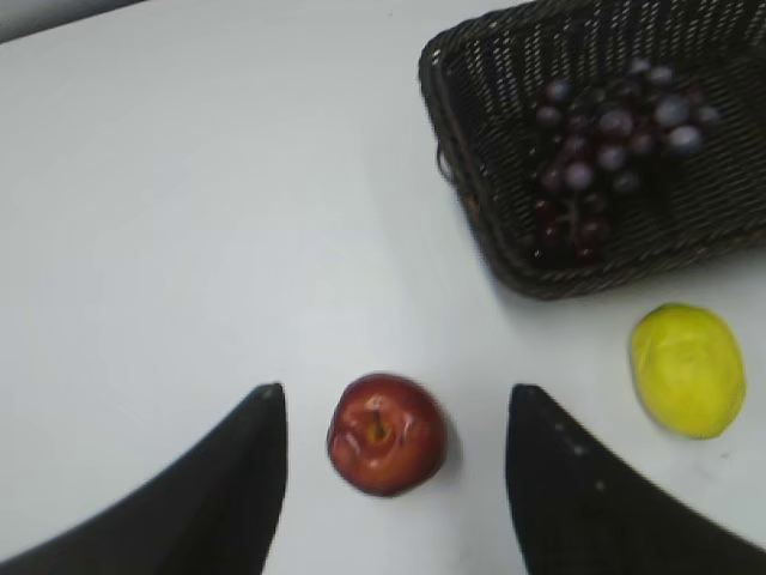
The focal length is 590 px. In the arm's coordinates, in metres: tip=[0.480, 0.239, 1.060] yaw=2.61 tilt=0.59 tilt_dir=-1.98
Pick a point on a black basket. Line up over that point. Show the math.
Black basket: at (485, 68)
Where the gripper would land: (421, 415)
Gap right in the picture ≈ 0.045 m
Gap up in the picture ≈ 0.237 m
Picture right, in the arm's axes = (cos(yaw), sin(yaw)) = (cos(2.61), sin(2.61)) = (-0.862, 0.507)
Picture up, in the arm's axes = (-sin(yaw), cos(yaw)) = (-0.507, -0.862)
Move = gap right * picture right + gap up * picture up = 0.045 * (-0.862, 0.507) + 0.237 * (-0.507, -0.862) = (-0.159, -0.181) m
Target = tip + move = (0.480, 0.239) + (-0.159, -0.181) = (0.321, 0.058) m
Length of the move = sqrt((-0.159)^2 + (-0.181)^2) = 0.241 m
Already lined up (within 0.02 m)? 0.241 >= 0.02, so no
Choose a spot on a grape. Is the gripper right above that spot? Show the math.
Grape: at (672, 113)
Where the gripper would land: (421, 415)
Gap right in the picture ≈ 0.180 m
Gap up in the picture ≈ 0.213 m
Picture right, in the arm's axes = (cos(yaw), sin(yaw)) = (cos(2.61), sin(2.61)) = (-0.862, 0.507)
Picture up, in the arm's axes = (-sin(yaw), cos(yaw)) = (-0.507, -0.862)
Move = gap right * picture right + gap up * picture up = 0.180 * (-0.862, 0.507) + 0.213 * (-0.507, -0.862) = (-0.263, -0.092) m
Target = tip + move = (0.480, 0.239) + (-0.263, -0.092) = (0.217, 0.147) m
Length of the move = sqrt((-0.263)^2 + (-0.092)^2) = 0.279 m
Lined up (within 0.02 m)? 0.279 >= 0.02, so no
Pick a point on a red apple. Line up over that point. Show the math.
Red apple: at (387, 437)
Where the gripper would land: (421, 415)
Gap right in the picture ≈ -0.019 m
Gap up in the picture ≈ -0.013 m
Picture right, in the arm's axes = (cos(yaw), sin(yaw)) = (cos(2.61), sin(2.61)) = (-0.862, 0.507)
Picture up, in the arm's axes = (-sin(yaw), cos(yaw)) = (-0.507, -0.862)
Move = gap right * picture right + gap up * picture up = -0.019 * (-0.862, 0.507) + (-0.013) * (-0.507, -0.862) = (0.023, 0.002) m
Target = tip + move = (0.480, 0.239) + (0.023, 0.002) = (0.503, 0.241) m
Length of the move = sqrt(0.023^2 + 0.002^2) = 0.023 m
Already lined up (within 0.02 m)? 0.023 >= 0.02, so no
